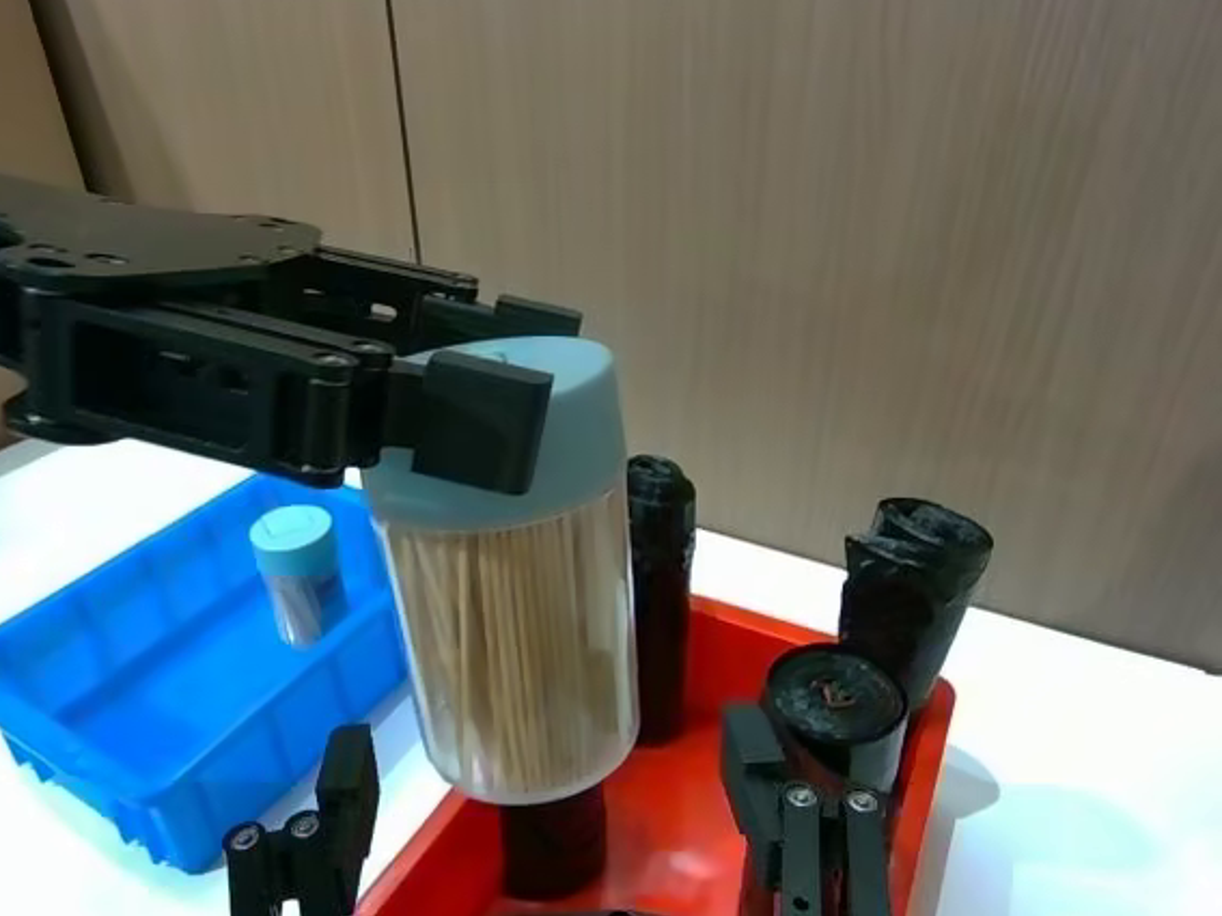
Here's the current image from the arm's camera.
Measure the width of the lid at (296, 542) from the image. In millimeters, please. 49 mm.
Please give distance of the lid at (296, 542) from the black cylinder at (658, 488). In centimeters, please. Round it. 23 cm.
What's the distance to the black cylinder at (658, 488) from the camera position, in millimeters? 394 mm.
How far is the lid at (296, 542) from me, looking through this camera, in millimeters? 501 mm.
